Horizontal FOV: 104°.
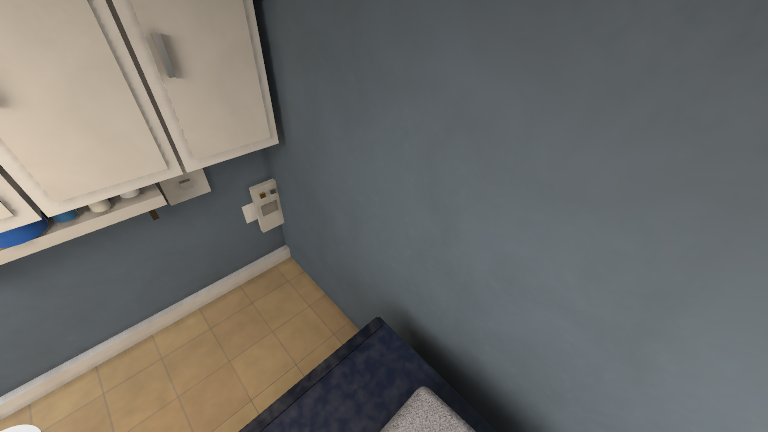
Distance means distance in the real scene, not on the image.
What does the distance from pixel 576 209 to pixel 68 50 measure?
1.652 m

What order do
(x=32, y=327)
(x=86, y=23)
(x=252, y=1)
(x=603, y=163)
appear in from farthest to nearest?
(x=32, y=327) > (x=252, y=1) > (x=86, y=23) > (x=603, y=163)

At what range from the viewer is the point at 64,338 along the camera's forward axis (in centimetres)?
186.0

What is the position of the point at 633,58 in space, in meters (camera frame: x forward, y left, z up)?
(0.570, -0.472, 0.298)

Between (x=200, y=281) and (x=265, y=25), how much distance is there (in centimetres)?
189.6

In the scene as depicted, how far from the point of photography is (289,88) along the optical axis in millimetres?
1539

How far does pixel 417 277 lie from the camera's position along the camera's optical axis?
4.701 ft

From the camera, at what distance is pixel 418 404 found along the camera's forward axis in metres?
1.003

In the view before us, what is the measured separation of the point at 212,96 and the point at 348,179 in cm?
72.0

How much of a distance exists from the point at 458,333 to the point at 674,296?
0.845 metres

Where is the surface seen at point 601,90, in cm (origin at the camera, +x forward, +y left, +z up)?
(62.6, -45.1, 26.0)

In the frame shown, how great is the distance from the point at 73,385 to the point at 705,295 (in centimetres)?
313.7

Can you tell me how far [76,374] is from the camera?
197.6cm

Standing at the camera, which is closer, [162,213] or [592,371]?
[592,371]

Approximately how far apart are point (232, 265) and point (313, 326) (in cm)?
84.8

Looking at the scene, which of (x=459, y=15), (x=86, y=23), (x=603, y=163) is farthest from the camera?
(x=86, y=23)

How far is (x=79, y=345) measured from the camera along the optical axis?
194.7cm

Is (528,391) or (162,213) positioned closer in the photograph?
(528,391)

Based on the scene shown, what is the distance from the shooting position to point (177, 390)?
1966 millimetres

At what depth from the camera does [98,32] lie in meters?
1.034

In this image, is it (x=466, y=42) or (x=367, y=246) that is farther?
(x=367, y=246)

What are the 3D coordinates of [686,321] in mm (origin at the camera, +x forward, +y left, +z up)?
(695, -697, -243)

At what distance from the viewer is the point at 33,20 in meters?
0.927
